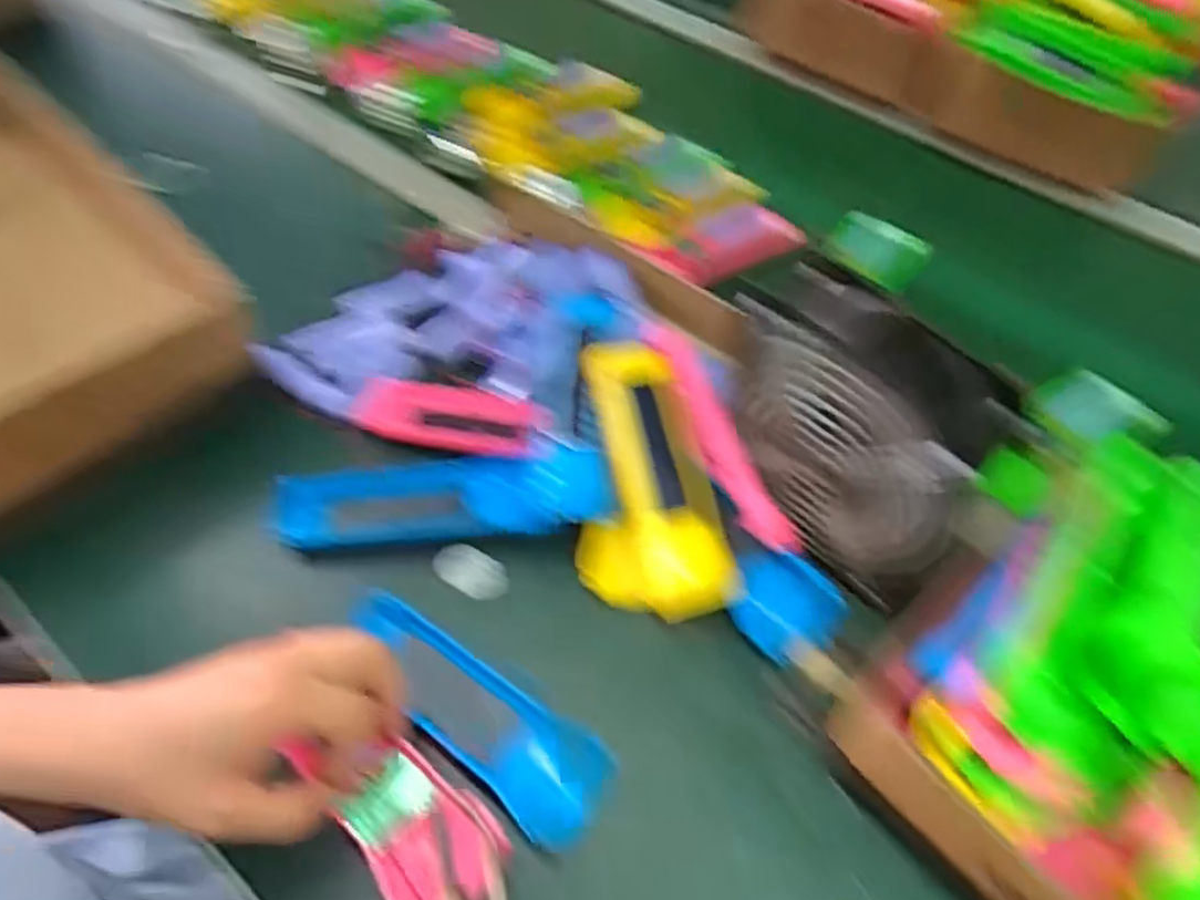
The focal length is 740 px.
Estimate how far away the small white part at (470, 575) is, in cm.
44.1
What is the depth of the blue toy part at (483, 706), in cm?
37.7
